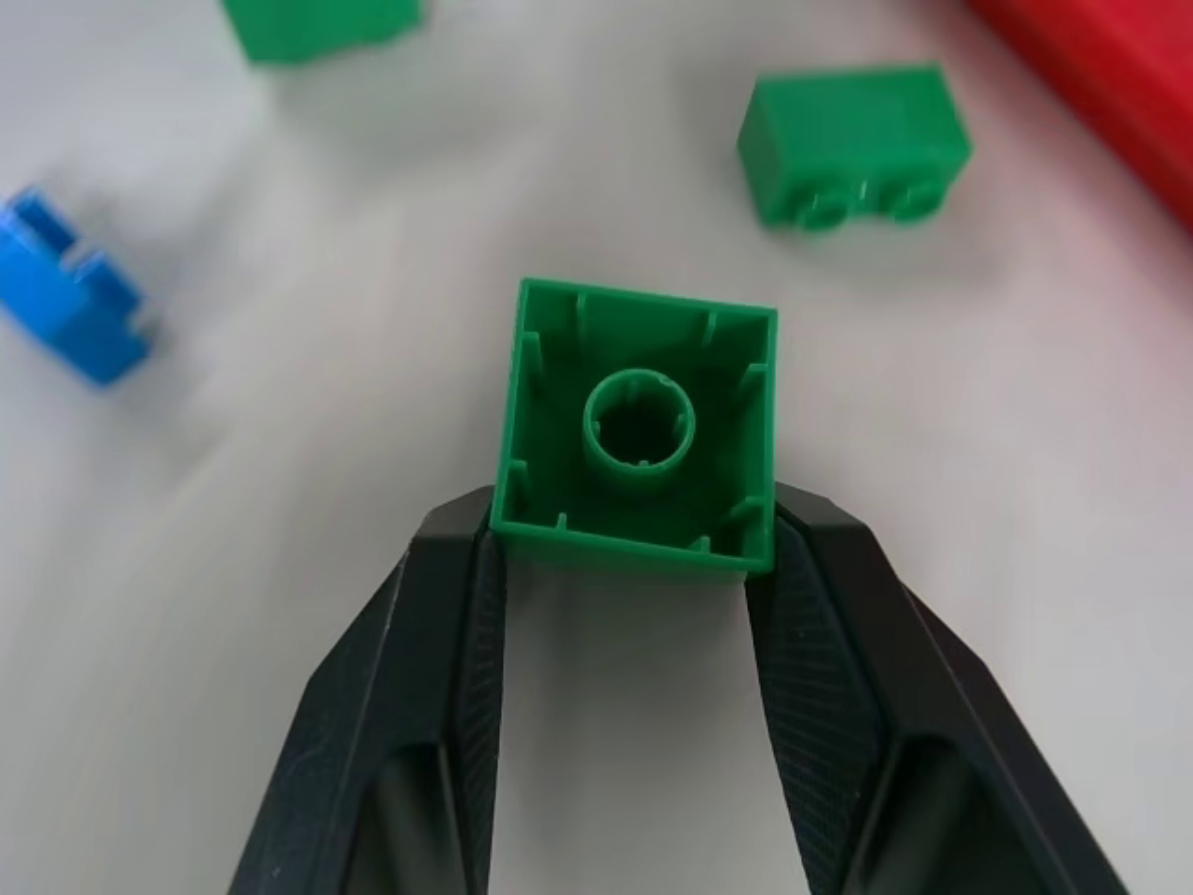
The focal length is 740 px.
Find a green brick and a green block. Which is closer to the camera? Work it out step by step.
Green brick: at (325, 36), depth ≈ 12.2 cm
Green block: at (640, 405), depth ≈ 9.3 cm
Comparison: 9.3 < 12.2
Closer to the camera: green block
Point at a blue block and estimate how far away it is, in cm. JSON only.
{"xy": [77, 306], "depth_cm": 9.6}
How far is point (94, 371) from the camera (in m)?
0.10
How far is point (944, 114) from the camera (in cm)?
10.9
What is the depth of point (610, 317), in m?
0.09
